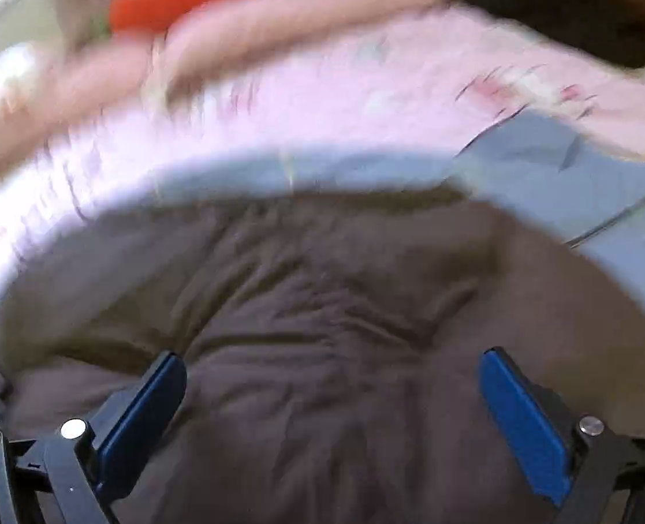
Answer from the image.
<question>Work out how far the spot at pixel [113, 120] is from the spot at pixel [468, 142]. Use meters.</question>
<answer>~0.616 meters</answer>
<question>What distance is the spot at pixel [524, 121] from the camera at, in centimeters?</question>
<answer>~34.5 centimeters</answer>
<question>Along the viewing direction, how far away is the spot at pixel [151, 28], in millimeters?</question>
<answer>~682 millimeters</answer>
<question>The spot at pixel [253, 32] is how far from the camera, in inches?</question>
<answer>~22.0 inches</answer>
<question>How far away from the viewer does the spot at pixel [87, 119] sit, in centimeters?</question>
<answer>~60.0 centimeters</answer>
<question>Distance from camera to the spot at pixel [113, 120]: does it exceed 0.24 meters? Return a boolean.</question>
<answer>true</answer>
